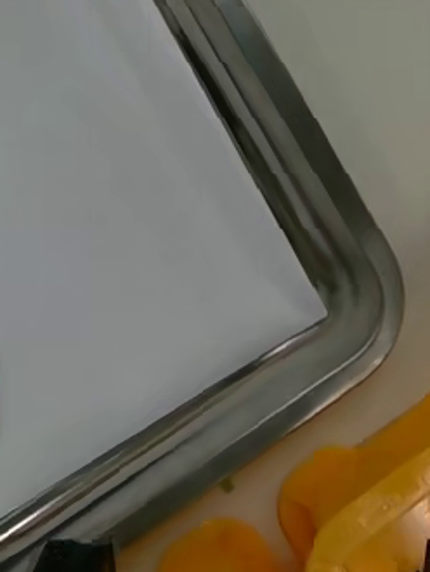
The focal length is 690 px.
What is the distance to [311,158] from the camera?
0.268 meters

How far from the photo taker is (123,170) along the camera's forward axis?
0.287 metres

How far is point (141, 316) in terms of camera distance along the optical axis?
29.5 centimetres

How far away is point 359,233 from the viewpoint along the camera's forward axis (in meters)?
0.275

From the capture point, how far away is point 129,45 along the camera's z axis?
11.08 inches

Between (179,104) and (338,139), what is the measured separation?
7.3 centimetres

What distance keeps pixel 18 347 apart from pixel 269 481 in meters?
0.125

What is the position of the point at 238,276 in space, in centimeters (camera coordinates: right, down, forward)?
(1.0, -0.4, 29.9)

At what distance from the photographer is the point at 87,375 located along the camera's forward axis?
0.294m

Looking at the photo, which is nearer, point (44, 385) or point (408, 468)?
point (408, 468)

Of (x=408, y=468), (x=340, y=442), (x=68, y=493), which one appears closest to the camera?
(x=408, y=468)

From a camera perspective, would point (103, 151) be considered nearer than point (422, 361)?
Yes

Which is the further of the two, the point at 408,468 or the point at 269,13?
the point at 269,13

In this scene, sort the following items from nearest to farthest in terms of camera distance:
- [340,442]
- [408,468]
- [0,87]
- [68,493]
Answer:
[408,468]
[0,87]
[68,493]
[340,442]

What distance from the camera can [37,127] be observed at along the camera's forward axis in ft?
0.916

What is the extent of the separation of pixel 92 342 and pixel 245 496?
0.322ft

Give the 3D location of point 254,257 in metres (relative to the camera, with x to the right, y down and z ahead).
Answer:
(0.017, -0.013, 0.300)

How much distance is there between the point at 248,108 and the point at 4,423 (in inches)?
6.44

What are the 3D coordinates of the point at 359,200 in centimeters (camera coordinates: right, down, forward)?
(5.9, -3.5, 27.2)

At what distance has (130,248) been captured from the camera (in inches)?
11.45

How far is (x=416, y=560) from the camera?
1.082 feet

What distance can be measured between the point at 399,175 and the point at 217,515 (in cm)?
17.4

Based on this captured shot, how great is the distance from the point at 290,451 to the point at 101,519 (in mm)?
87
